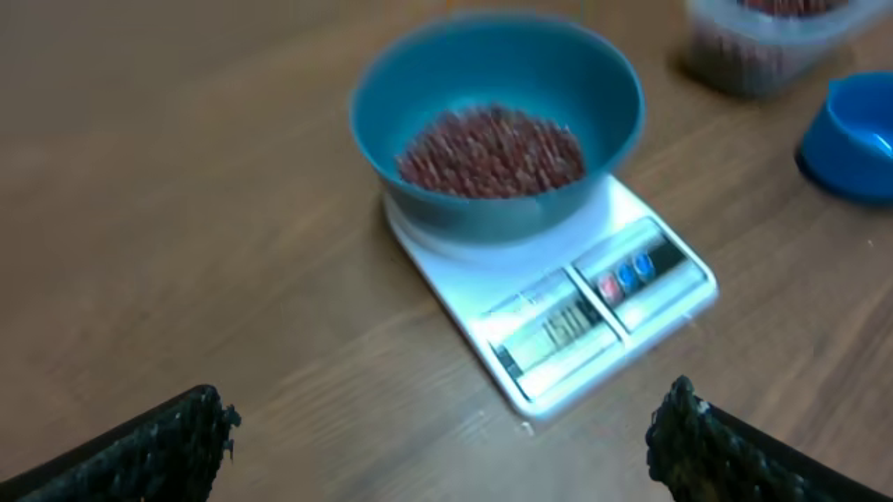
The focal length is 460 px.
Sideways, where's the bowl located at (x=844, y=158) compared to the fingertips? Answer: Taken left-right from the claw, the bowl located at (x=844, y=158) is located 272 mm right.
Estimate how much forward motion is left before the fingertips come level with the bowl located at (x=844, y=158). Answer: Moving straight along its axis, the tool tip reaches the level of the bowl located at (x=844, y=158) after 235 mm.
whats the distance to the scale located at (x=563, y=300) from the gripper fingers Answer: The distance from the fingertips to the scale located at (x=563, y=300) is 194 mm.
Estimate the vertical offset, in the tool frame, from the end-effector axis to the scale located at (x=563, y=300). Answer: For the arm to point straight at the scale located at (x=563, y=300), its up/down shift in the gripper's own frame is 76 mm down.
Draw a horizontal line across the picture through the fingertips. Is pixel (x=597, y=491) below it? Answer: Yes.
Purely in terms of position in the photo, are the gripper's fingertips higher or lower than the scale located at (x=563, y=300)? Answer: The gripper's fingertips are lower in the photo.
